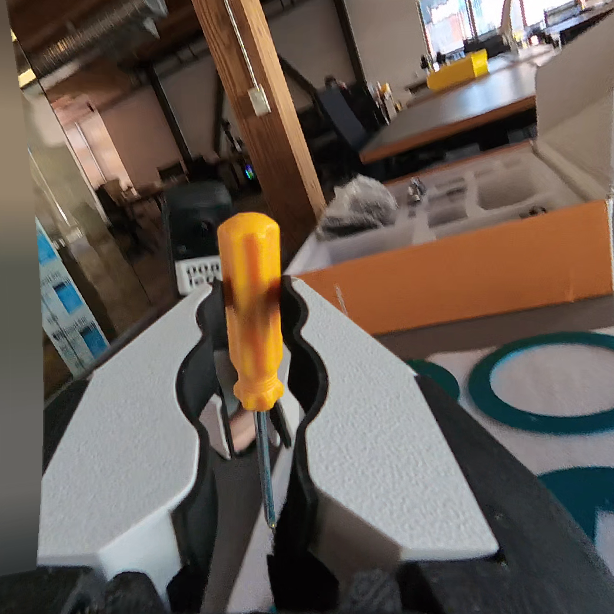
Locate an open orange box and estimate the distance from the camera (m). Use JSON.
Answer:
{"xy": [465, 284], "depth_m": 0.455}

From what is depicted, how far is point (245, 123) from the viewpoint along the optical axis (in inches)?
108.79

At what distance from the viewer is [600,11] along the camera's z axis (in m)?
4.610

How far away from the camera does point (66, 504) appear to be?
0.066m

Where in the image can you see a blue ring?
[572, 381]

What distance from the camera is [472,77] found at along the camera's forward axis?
2.854 m

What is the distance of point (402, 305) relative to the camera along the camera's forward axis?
1.566ft

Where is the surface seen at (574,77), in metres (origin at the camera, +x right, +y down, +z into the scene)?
(0.330, -0.287, 0.651)

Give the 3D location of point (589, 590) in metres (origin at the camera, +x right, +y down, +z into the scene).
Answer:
(0.035, 0.036, 0.062)

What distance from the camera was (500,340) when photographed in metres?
0.423

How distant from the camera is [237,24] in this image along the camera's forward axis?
8.336 feet

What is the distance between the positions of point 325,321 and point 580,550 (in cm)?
6.3

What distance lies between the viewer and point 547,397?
1.103ft
